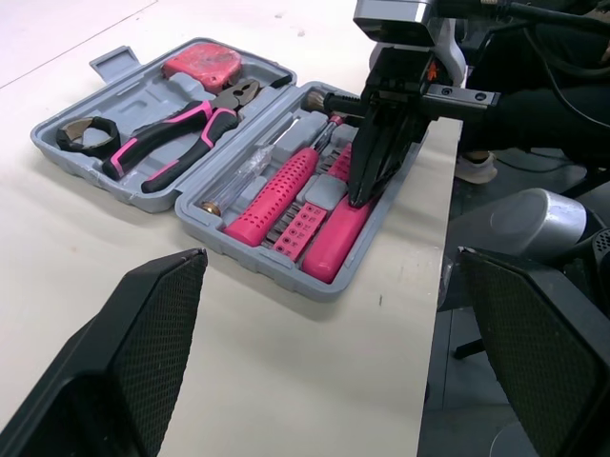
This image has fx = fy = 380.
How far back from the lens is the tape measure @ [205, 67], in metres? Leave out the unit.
0.339
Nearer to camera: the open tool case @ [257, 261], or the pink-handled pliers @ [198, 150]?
open tool case
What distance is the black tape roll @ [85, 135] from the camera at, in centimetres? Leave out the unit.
27.5
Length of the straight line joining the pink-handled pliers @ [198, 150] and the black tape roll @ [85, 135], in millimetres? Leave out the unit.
87
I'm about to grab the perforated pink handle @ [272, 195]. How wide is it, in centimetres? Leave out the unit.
2.0
